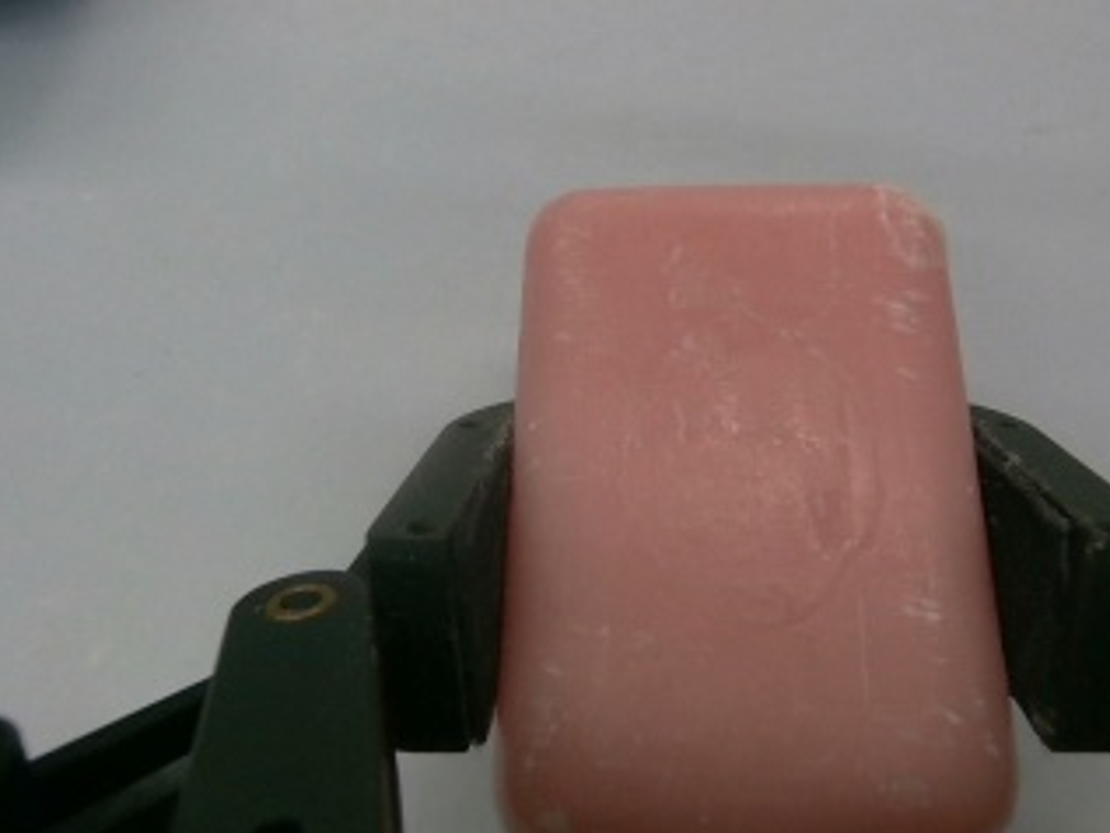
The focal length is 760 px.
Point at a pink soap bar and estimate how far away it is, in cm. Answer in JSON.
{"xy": [758, 684], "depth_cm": 7.2}
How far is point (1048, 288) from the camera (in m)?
0.135
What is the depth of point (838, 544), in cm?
7.5
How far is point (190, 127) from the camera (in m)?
0.153
